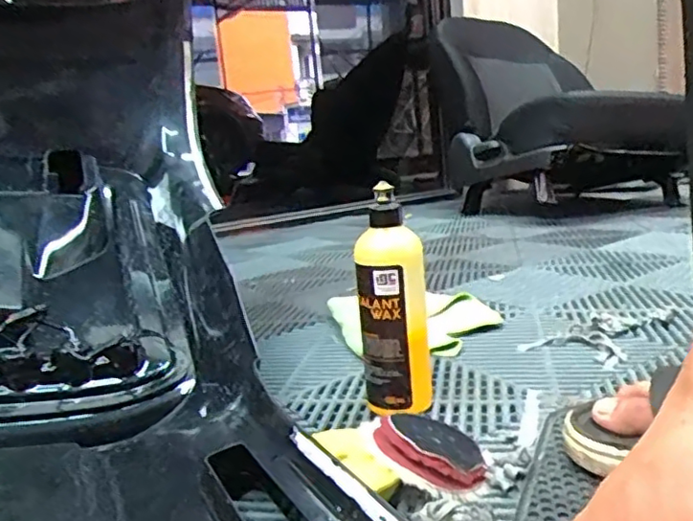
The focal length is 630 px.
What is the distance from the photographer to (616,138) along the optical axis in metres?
1.522

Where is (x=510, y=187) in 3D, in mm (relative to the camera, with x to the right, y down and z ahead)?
(579, -258, 2228)

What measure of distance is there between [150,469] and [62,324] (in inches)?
8.26

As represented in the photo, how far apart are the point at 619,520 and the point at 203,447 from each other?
13.73 inches

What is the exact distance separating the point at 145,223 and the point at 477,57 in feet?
4.453

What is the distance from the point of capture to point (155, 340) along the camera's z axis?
0.648 meters

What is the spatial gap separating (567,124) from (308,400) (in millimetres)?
1132

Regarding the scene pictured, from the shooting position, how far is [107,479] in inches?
17.62

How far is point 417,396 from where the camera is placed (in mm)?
591

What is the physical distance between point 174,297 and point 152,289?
0.029m

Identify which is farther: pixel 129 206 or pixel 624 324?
pixel 129 206

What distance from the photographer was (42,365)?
572 millimetres

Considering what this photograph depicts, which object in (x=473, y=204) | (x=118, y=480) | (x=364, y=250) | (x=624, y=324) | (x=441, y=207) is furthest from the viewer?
(x=441, y=207)

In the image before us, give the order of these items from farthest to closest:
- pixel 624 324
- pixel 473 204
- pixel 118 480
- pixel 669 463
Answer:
pixel 473 204 → pixel 624 324 → pixel 118 480 → pixel 669 463

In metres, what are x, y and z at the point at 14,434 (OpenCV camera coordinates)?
(-0.277, 0.145, 0.527)

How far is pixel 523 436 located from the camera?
519mm

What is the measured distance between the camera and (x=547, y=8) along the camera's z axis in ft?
7.533

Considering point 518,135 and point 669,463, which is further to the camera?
point 518,135

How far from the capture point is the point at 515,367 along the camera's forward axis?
0.683 metres

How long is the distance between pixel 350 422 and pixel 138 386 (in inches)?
8.06

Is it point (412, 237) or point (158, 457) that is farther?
point (412, 237)

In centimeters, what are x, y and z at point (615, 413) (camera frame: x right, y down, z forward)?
(20.1, 11.4, 47.2)

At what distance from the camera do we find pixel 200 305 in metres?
0.696
